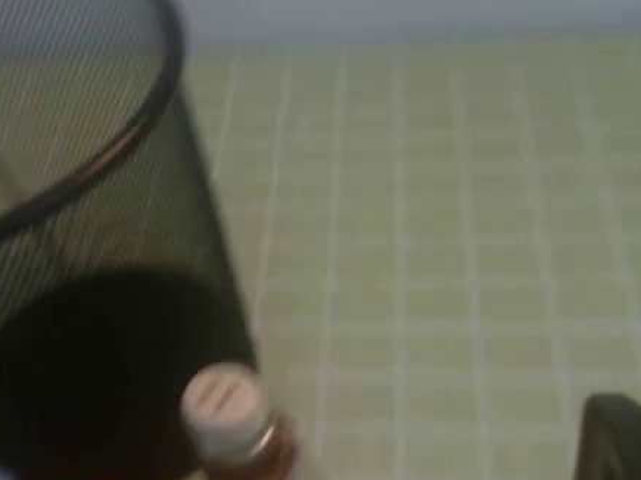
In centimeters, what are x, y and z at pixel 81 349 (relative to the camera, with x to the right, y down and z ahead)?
(-10.0, 4.6, 36.8)

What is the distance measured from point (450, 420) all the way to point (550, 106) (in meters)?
0.262

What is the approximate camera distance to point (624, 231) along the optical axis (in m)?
0.564

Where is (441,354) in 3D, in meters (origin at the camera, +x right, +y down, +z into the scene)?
(0.072, 0.068, 0.523)

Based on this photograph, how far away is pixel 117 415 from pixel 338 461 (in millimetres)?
139

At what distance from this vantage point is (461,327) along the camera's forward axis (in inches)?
20.98

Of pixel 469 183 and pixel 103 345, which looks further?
pixel 469 183

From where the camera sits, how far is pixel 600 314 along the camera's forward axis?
52.8 cm

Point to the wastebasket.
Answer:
(37, 221)

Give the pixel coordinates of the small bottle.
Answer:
(235, 435)

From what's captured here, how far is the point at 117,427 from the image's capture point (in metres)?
0.407

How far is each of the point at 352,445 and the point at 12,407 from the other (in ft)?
0.644

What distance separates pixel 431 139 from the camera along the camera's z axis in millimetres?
639

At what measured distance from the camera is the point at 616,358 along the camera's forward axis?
0.507 meters

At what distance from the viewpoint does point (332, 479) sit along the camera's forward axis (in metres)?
0.478

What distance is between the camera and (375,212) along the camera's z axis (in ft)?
1.972

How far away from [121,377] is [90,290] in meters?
0.055

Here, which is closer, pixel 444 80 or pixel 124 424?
pixel 124 424
